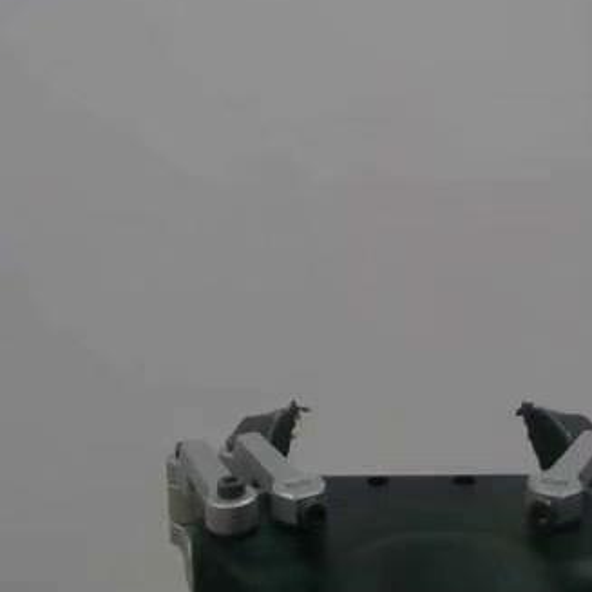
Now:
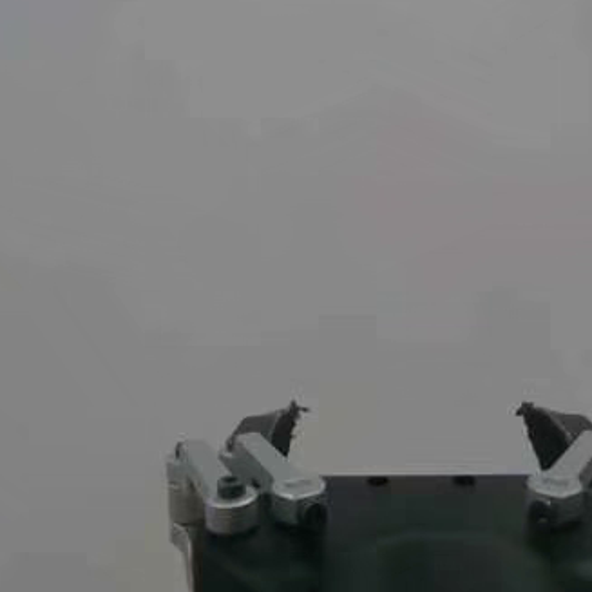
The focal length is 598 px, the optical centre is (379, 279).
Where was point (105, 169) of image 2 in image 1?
[62, 153]
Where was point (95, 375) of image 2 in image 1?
[49, 364]
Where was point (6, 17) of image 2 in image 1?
out of view
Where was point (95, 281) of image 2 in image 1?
[50, 268]
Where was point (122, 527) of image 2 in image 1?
[77, 519]
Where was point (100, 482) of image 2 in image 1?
[54, 473]
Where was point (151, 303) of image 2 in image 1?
[108, 291]
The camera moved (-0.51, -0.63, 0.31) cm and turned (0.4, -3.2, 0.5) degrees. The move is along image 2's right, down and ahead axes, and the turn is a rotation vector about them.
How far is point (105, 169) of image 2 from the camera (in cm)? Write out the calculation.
Same point in image 1: (62, 153)
Lens distortion: small
With the camera's turn undone = (62, 153) rotated by (-0.4, 3.2, -0.5) degrees = (103, 163)
Shift in y = 163 − 169 = -6 px, too small to triangulate
Estimated depth ≈ 61.1 cm
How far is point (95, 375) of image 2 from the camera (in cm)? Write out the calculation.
Same point in image 1: (49, 364)
Lens distortion: small
With the camera's turn undone = (49, 364) rotated by (-0.4, 3.2, -0.5) degrees = (92, 368)
Shift in y = 368 − 375 = -7 px, too small to triangulate
Estimated depth ≈ 60.4 cm
